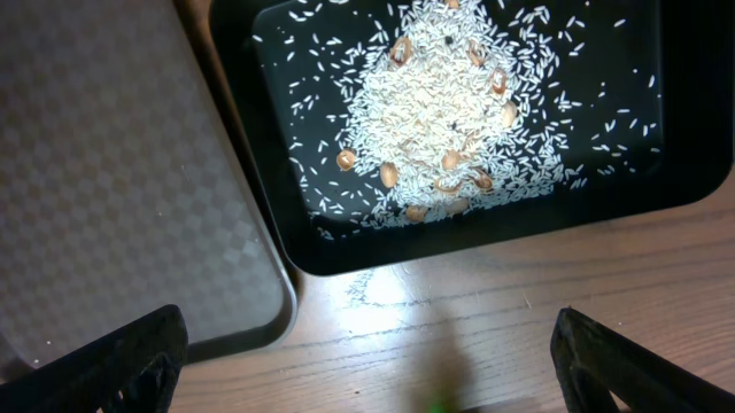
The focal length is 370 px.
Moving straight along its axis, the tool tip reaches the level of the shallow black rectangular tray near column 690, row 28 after 6.4 inches.
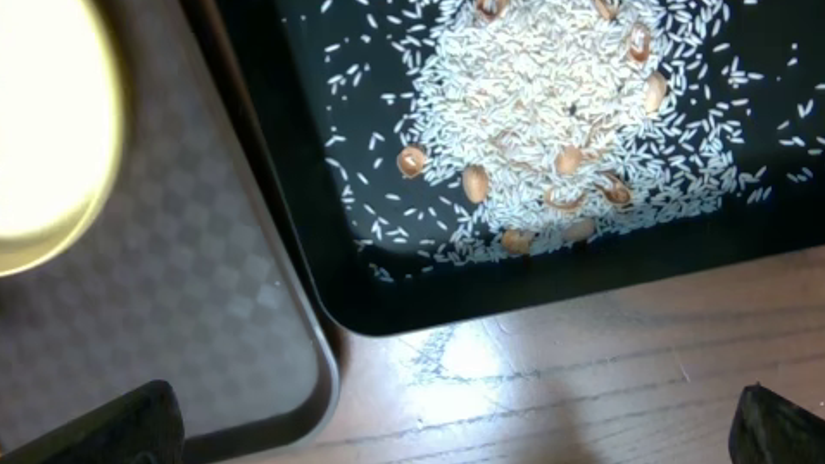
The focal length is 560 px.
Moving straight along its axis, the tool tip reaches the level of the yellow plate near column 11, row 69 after 7.8 inches.
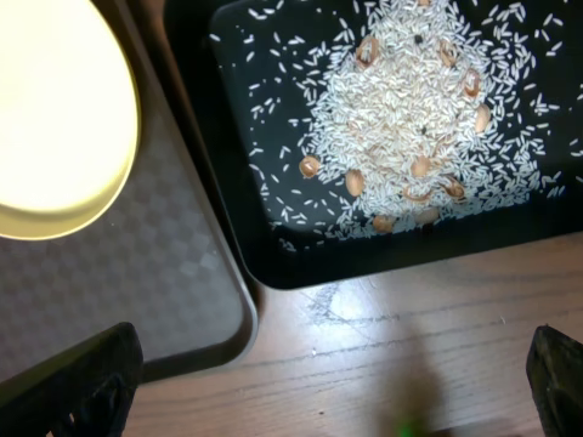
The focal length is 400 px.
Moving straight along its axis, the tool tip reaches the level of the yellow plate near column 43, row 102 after 7.8 inches.
